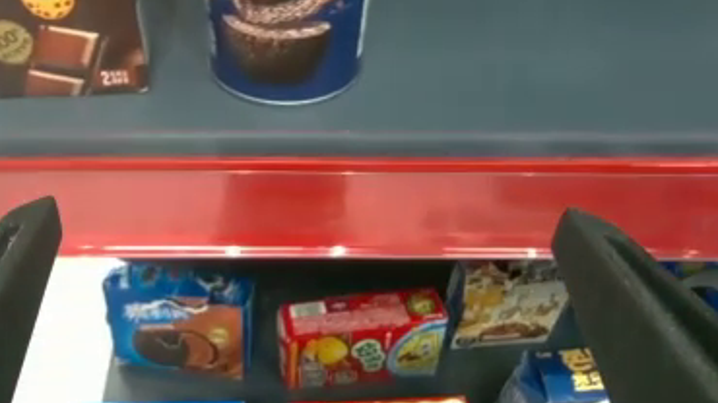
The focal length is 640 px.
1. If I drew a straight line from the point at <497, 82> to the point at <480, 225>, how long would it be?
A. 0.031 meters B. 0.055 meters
B
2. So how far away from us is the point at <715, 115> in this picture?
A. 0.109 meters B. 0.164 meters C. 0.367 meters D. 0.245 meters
D
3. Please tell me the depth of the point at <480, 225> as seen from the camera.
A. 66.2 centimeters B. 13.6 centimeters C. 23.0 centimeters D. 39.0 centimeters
C
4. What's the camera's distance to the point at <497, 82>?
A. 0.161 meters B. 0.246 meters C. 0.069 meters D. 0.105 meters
B
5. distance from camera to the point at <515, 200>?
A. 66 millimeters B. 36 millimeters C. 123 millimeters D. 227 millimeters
D
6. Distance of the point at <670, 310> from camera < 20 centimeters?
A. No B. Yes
B
